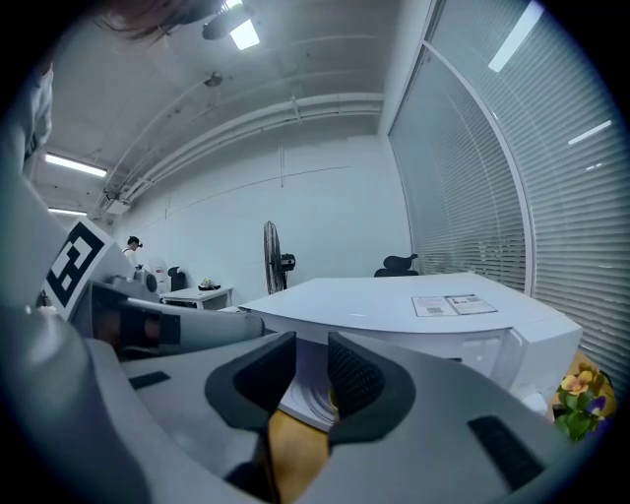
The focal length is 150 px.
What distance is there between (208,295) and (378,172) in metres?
2.49

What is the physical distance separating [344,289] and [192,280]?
257.6 centimetres

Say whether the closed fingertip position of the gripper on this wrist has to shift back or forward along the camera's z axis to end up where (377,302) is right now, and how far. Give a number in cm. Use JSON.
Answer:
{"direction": "forward", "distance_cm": 8.8}

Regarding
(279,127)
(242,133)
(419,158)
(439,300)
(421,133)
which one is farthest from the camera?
(279,127)

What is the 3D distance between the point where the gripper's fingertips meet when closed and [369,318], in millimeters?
82

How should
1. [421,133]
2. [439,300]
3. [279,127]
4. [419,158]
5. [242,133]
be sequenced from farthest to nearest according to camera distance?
1. [279,127]
2. [242,133]
3. [419,158]
4. [421,133]
5. [439,300]

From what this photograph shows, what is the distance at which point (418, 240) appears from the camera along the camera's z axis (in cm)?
120.1

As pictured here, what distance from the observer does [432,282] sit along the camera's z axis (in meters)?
0.24

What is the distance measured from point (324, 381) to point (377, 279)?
0.27 meters

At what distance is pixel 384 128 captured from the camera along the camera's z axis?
1.36m

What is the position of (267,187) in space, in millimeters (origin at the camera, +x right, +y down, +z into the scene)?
(-616, -889, 1791)

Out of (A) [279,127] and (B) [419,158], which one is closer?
(B) [419,158]

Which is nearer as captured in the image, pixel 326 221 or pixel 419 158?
pixel 419 158

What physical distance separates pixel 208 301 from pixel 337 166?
7.804 feet

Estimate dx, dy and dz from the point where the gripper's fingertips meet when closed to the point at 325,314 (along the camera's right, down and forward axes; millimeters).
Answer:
(20, 20, 71)

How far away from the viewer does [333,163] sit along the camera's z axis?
66.77 inches

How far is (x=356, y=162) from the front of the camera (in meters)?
1.65

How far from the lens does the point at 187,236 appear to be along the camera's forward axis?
1945 millimetres

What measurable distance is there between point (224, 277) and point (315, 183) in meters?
1.71

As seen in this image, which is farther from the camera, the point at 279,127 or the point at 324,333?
the point at 279,127

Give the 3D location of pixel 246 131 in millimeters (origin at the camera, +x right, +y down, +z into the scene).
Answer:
(-843, -1545, 1433)

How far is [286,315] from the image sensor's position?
0.19 m

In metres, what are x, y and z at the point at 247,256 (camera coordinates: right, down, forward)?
(-0.856, 0.010, 1.806)

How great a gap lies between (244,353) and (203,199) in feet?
8.79

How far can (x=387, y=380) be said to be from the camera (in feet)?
0.15

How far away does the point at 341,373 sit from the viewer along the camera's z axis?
0.260 ft

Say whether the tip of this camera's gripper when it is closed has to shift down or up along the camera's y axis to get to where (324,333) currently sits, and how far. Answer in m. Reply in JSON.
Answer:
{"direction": "down", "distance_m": 0.034}
